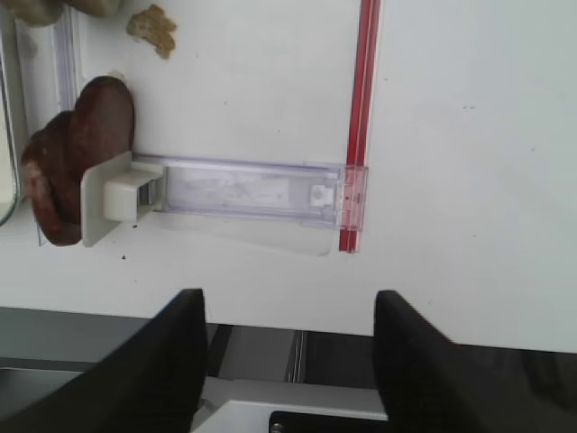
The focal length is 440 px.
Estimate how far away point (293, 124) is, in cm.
24.7
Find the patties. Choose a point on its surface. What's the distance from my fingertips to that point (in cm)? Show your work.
Where the fingertips would meet: pixel (290, 324), depth ≈ 11.9 cm
Patties: pixel (77, 161), depth ≈ 20.3 cm
Ahead = object depth − fingertip depth = 20.3 − 11.9 = 8.4 cm
Right of the fingertips ≈ -9.8 cm
Down from the fingertips ≈ -5.2 cm
Total distance = √(ahead² + right² + down²) = √(8.4² + (-9.8)² + (-5.2)²) = 13.9 cm
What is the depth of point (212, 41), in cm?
23.7
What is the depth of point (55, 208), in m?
0.21
